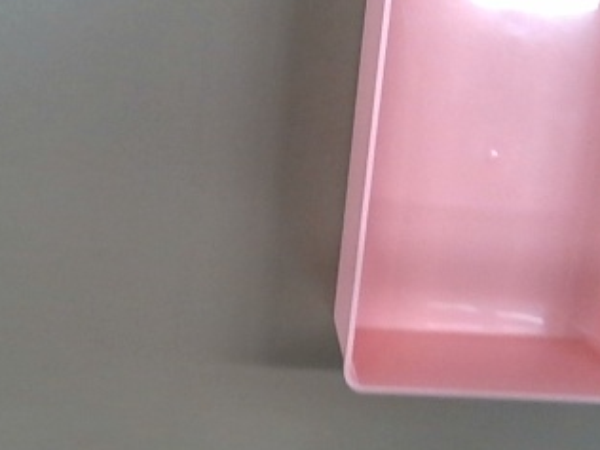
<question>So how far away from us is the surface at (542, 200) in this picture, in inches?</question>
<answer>around 25 in</answer>
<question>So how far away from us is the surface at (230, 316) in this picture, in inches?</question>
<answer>around 24 in</answer>
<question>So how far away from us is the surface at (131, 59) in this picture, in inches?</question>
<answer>around 22 in</answer>
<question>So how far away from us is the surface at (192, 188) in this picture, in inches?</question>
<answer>around 23 in</answer>
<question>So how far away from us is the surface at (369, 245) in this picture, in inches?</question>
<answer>around 24 in</answer>
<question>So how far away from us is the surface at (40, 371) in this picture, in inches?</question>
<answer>around 24 in</answer>
